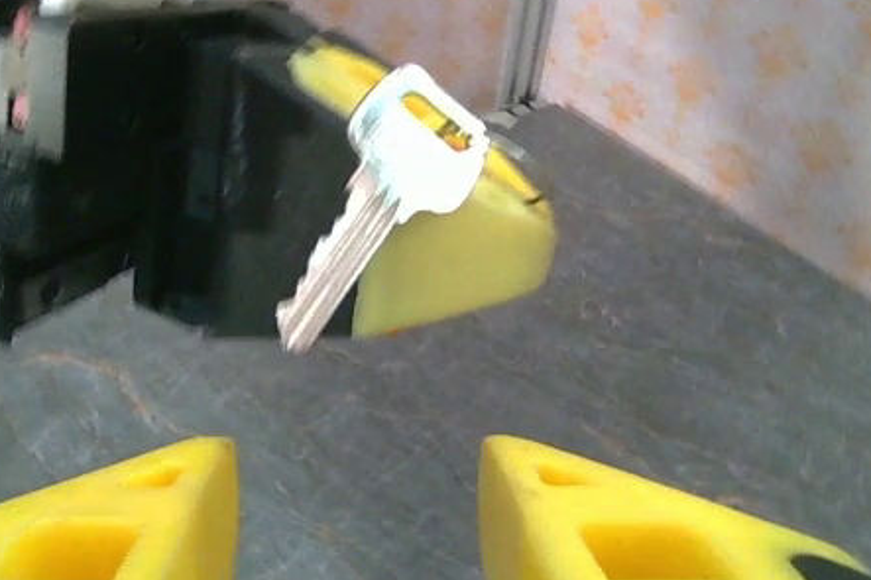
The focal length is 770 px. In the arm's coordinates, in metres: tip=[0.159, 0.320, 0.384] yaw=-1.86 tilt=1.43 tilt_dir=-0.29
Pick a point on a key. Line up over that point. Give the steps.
Key: at (366, 217)
Going straight down, the gripper lands: below the image
Offset right in the image ≈ 0.002 m
Offset up in the image ≈ 0.051 m
Image right, in the arm's axes = (cos(yaw), sin(yaw)) = (cos(-1.86), sin(-1.86)) = (-0.285, -0.958)
Image up, in the arm's axes = (-sin(yaw), cos(yaw)) = (0.958, -0.285)
Move = offset right · image right + offset up · image up = 0.002 · (-0.285, -0.958) + 0.051 · (0.958, -0.285) = (0.048, -0.016) m
New position = tip + move = (0.159, 0.320) + (0.048, -0.016) = (0.207, 0.304) m
Length of the move = √(0.048² + (-0.016)²) = 0.051 m
Lined up already (within 0.02 m)? 0.051 ≥ 0.02, so no
